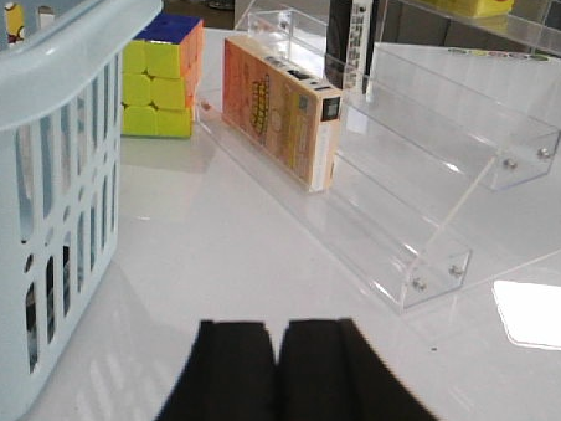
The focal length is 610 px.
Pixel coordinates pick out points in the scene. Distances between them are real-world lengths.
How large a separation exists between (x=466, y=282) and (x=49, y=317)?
26.9cm

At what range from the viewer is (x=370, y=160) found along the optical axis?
1.831ft

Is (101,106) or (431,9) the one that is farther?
(431,9)

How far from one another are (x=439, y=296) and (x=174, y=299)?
17.3cm

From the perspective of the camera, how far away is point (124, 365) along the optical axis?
0.335 m

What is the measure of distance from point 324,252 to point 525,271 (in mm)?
142

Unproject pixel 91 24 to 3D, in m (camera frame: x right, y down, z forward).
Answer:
(-0.072, -0.071, 0.232)

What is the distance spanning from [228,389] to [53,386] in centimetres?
26.2

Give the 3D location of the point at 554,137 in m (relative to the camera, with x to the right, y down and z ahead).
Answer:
(0.170, -0.046, 0.386)

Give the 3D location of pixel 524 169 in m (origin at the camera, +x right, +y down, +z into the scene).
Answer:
(0.150, -0.025, 0.382)

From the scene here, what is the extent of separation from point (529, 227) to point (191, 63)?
0.326 m

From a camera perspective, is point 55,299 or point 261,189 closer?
point 55,299

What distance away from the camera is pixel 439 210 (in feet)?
1.631

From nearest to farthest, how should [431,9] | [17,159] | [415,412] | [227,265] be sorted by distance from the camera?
[415,412] < [17,159] < [227,265] < [431,9]

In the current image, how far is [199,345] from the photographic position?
10.3 cm

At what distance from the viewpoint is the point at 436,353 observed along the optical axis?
36.3cm

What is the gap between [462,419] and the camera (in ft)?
1.065

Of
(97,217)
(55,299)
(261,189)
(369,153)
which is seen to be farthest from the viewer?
(369,153)

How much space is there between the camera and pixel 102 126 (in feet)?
1.052

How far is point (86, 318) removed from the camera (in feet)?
1.190

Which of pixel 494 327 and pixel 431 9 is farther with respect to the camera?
pixel 431 9

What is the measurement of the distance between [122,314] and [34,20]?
0.181m

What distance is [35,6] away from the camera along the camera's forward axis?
352mm
